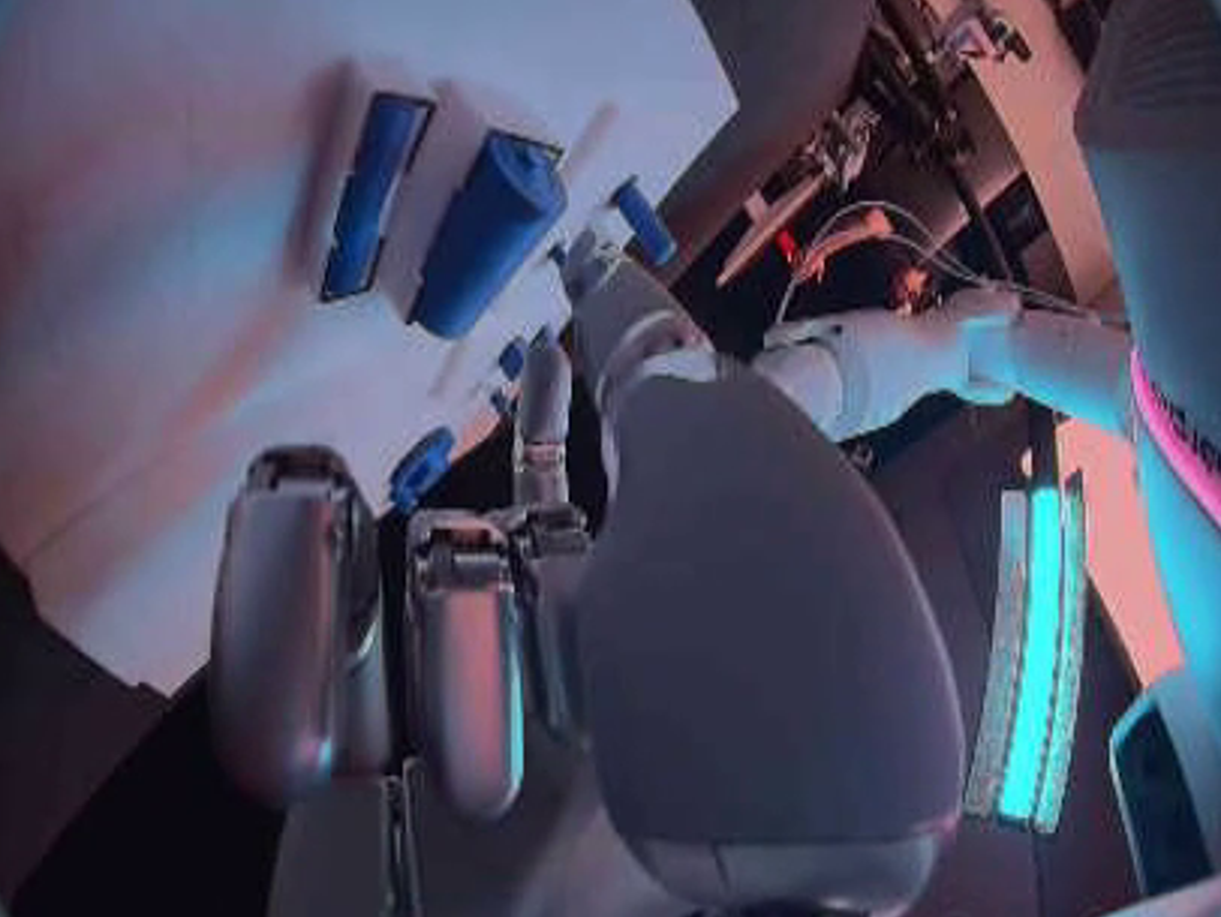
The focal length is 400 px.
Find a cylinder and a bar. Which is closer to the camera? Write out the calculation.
Cylinder: pixel (485, 233), depth ≈ 11.1 cm
Bar: pixel (374, 196), depth ≈ 8.7 cm
Compare the depths: 8.7 < 11.1
Closer to the camera: bar
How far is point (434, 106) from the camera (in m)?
0.079
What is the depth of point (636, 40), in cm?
12.6
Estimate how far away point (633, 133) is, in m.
0.184
